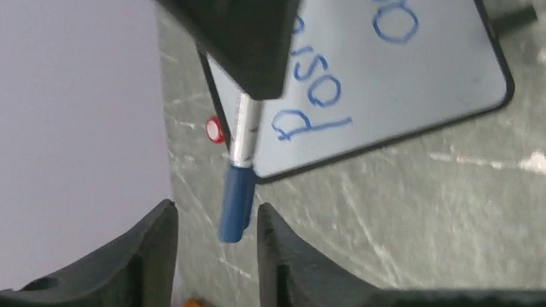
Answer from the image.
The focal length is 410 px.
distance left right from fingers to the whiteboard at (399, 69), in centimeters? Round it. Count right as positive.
+12

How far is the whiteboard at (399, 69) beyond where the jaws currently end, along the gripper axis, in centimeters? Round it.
15

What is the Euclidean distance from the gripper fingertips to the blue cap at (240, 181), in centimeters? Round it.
2

